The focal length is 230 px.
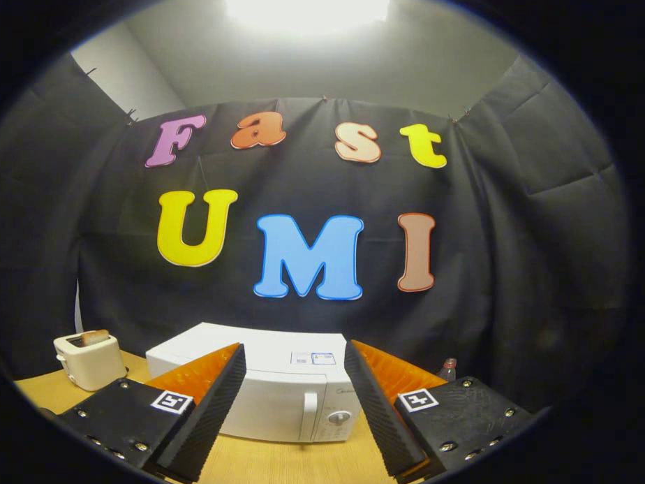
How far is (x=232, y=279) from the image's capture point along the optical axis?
65.3 centimetres

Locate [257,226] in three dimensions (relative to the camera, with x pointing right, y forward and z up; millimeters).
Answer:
(-203, 694, 57)

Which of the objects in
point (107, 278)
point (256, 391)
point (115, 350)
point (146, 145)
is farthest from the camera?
point (146, 145)

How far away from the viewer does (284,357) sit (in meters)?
0.383

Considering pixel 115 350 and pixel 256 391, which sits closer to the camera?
pixel 256 391

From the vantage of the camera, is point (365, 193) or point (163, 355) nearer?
point (163, 355)

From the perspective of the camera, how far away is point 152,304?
599 millimetres

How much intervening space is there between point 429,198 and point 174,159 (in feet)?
3.296

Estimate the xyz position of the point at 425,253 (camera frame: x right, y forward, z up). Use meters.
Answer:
(0.346, 0.712, -0.038)

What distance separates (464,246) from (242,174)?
33.53 inches

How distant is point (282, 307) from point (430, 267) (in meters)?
0.505

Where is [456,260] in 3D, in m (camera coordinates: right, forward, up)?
(0.482, 0.720, -0.066)

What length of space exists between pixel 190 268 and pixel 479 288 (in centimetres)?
101.9

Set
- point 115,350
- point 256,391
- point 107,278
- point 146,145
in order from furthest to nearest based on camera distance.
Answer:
1. point 146,145
2. point 107,278
3. point 115,350
4. point 256,391

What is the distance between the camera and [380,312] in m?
0.665

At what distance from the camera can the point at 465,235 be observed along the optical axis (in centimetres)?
73.8

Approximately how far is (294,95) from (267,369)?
7.966ft

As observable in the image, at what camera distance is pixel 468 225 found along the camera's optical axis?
0.747 metres

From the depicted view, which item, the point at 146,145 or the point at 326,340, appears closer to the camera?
the point at 326,340

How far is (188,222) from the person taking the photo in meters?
0.674

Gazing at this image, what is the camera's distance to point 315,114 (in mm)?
841

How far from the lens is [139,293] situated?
0.595 meters

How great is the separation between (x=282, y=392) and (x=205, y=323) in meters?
0.386
